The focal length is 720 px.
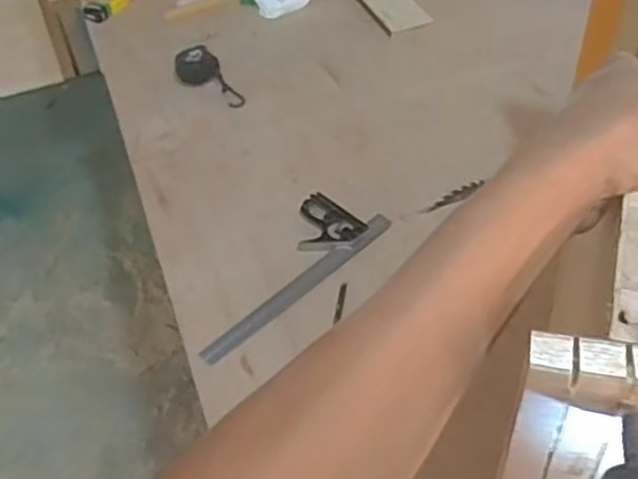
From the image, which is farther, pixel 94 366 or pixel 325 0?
pixel 94 366

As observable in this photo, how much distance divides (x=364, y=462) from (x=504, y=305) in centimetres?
9.1

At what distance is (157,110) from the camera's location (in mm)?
1144

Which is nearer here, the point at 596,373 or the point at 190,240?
the point at 596,373

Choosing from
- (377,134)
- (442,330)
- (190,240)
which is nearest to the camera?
(442,330)

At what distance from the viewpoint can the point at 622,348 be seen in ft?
0.905

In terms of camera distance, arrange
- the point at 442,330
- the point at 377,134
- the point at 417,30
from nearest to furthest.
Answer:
the point at 442,330 < the point at 377,134 < the point at 417,30

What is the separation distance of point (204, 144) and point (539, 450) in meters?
0.851

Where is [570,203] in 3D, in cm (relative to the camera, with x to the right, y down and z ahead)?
(11.0, -1.6, 31.7)

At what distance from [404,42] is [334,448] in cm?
105.9

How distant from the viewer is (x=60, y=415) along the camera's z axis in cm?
172.5

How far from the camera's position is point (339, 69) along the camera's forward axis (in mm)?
1203

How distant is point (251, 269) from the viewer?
35.97 inches

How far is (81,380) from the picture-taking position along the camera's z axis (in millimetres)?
1785

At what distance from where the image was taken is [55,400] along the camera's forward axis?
1.760 meters

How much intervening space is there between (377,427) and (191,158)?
830 mm

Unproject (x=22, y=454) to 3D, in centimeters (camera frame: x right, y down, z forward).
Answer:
(-68.5, 49.6, 166.6)

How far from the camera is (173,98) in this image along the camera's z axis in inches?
46.08

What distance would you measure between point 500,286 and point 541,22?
985 mm

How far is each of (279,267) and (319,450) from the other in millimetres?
653

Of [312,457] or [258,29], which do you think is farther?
[258,29]

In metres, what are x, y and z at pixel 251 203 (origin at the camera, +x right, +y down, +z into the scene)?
(-0.092, -0.049, 0.985)

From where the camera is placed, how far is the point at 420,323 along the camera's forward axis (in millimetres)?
288
